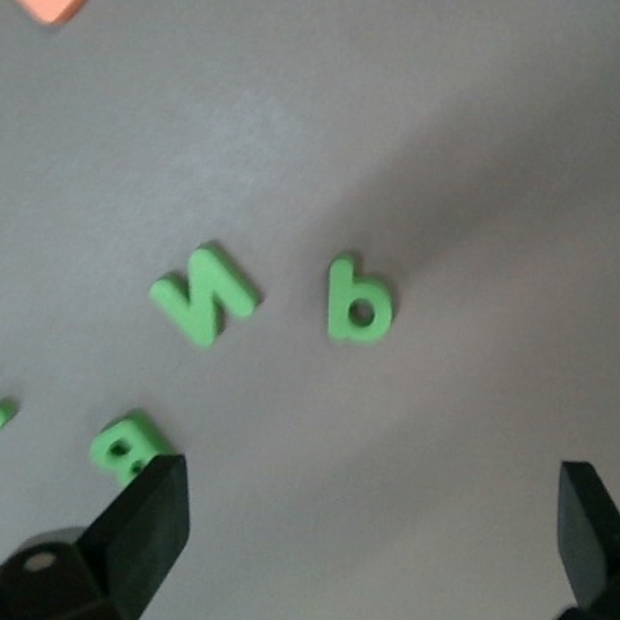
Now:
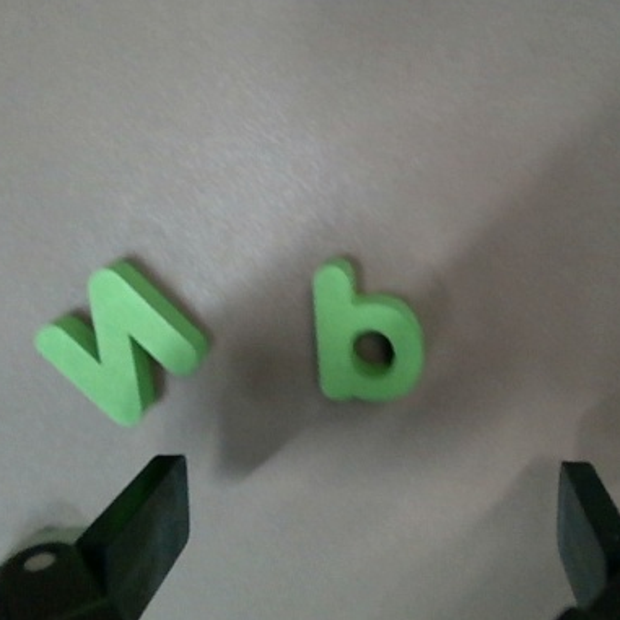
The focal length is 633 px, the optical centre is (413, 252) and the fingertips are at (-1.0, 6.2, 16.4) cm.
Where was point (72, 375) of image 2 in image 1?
[171, 312]
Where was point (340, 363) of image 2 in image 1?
[341, 318]
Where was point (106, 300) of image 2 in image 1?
[199, 268]
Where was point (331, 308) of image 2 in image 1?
[339, 285]
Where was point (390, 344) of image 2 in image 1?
[373, 307]
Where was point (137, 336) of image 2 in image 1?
[217, 291]
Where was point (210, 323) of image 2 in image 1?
[261, 286]
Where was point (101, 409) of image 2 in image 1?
[186, 335]
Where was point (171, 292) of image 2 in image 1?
[238, 266]
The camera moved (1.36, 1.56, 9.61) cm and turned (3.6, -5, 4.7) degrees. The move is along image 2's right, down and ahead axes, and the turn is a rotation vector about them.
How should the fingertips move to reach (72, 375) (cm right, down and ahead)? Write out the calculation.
In image 1: (171, 312)
Lens distortion: small
Without the rotation = (171, 312) rotated by (-3.6, 5, -4.7) degrees = (238, 367)
Disparity in x = 238 − 72 = 166 px
Pixels from centre = 238 − 413 = -175 px
Depth = (focal length × move right − pixels from centre × move ahead) / disparity = (633 × 1.36 − (-175) × 9.61) / 166 = (860.88 − (-1681.75)) / 166 = 2542.63 / 166 = 15.3 cm
Right of the camera = (x − centre x) × depth / focal length = (72 − 413) × 15.3 / 633 = -8.2 cm
Down from the camera = (y − centre y) × depth / focal length = (375 − 252) × 15.3 / 633 = 3.0 cm
From the fingertips = (right, down, depth) − fingertips = (-8.2, 3.0, 15.3) − (-1.0, 6.2, 16.4) = (-7.2, -3.2, -1.1) cm
Between the fingers? no
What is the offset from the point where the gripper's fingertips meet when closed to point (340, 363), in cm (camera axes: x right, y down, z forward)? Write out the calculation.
In image 1: (341, 318)
Lens distortion: small
Without the rotation = (341, 318) rotated by (-3.6, 5, -4.7) degrees = (403, 361)
Disparity in x = 403 − 340 = 63 px
Pixels from centre = 403 − 413 = -10 px
Depth = (focal length × move right − pixels from centre × move ahead) / disparity = (633 × 1.36 − (-10) × 9.61) / 63 = (860.88 − (-96.1)) / 63 = 956.98 / 63 = 15.2 cm
Right of the camera = (x − centre x) × depth / focal length = (340 − 413) × 15.2 / 633 = -1.8 cm
Down from the camera = (y − centre y) × depth / focal length = (363 − 252) × 15.2 / 633 = 2.7 cm
From the fingertips = (right, down, depth) − fingertips = (-1.8, 2.7, 15.2) − (-1.0, 6.2, 16.4) = (-0.8, -3.5, -1.2) cm
Between the fingers? no
